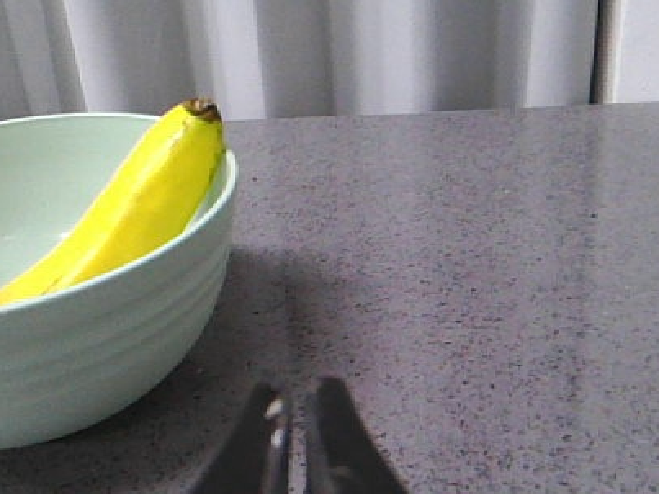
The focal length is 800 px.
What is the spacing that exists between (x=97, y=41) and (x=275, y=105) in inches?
6.34

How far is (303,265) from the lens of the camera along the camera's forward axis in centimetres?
44.9

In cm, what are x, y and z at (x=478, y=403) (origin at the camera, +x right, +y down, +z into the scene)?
(6.1, 6.5, 33.9)

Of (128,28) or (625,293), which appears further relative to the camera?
(128,28)

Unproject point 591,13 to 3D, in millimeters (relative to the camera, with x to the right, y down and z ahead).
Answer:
(204, -182, 634)

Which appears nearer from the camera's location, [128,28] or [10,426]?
[10,426]

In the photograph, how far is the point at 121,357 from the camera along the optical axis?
28.2 cm

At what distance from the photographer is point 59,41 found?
0.688m

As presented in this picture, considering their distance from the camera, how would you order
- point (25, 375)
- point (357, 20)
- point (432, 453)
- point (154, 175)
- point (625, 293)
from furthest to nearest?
point (357, 20), point (625, 293), point (154, 175), point (432, 453), point (25, 375)

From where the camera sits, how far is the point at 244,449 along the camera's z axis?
92 mm

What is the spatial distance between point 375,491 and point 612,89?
2.064ft

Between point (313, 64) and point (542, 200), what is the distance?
0.267 meters

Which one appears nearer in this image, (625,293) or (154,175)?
(154,175)

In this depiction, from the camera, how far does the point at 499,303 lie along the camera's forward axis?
1.327 ft

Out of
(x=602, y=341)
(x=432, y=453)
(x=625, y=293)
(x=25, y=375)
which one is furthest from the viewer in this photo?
(x=625, y=293)

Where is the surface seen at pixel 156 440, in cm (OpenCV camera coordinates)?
(-7.1, 7.9, 32.7)

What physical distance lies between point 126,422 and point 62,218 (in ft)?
0.438

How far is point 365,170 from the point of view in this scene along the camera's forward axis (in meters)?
0.565

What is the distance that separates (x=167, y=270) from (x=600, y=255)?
0.261 metres

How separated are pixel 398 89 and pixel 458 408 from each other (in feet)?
1.301

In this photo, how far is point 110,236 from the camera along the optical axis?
0.341 m

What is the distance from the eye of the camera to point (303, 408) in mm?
102

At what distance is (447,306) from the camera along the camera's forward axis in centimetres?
40.4
